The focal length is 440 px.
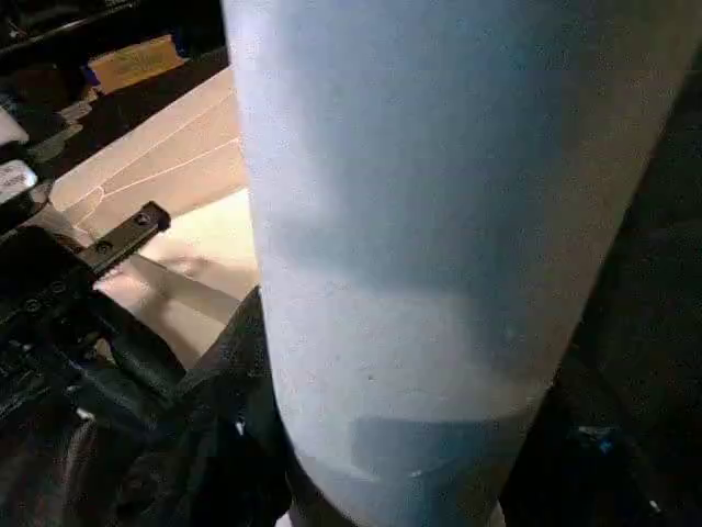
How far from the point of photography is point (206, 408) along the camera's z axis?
0.217 feet

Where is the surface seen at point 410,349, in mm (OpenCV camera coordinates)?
(7, 10, 51)

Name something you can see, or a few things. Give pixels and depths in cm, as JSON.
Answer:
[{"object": "tube", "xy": [439, 219], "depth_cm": 4.3}]

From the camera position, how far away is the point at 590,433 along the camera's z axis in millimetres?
63

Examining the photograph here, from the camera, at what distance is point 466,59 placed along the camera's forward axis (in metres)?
0.036

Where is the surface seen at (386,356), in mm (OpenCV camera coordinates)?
(4, 11, 52)

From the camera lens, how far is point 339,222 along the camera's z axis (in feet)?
0.150

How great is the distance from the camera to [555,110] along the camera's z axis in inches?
1.51

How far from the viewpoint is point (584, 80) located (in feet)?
0.123

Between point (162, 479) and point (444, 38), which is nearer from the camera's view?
point (444, 38)

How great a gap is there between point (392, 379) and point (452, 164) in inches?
1.08

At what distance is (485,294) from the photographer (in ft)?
0.157

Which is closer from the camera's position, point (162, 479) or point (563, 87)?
point (563, 87)

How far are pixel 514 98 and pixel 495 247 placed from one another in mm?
15

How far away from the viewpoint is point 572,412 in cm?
6.6

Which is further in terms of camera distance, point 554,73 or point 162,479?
point 162,479

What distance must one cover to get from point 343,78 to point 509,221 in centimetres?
2.1
